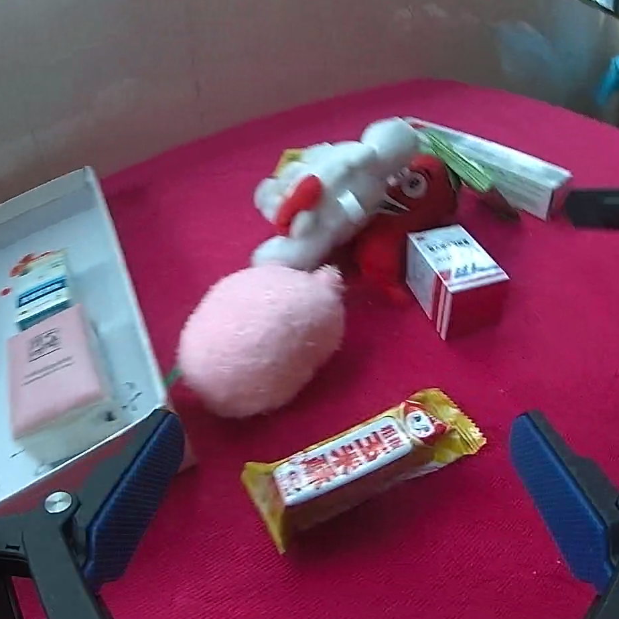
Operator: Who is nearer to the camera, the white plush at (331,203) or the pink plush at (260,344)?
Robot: pink plush
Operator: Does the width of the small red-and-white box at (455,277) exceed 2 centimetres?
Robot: Yes
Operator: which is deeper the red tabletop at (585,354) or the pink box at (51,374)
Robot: red tabletop
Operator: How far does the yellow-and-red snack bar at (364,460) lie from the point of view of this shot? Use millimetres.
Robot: 127
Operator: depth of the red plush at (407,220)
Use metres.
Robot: 0.234
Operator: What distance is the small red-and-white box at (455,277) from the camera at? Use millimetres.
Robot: 184
